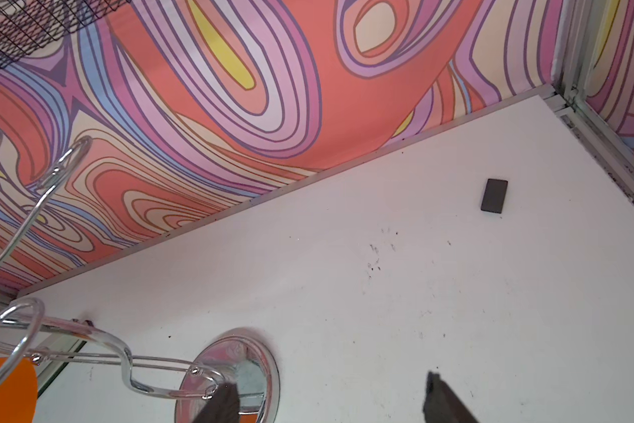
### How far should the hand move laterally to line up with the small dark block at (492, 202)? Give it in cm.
22.6 cm right or so.

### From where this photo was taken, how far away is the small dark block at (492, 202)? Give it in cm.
Its depth is about 44.2 cm.

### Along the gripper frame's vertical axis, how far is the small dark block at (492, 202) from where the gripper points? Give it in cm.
Go 10.4 cm down.

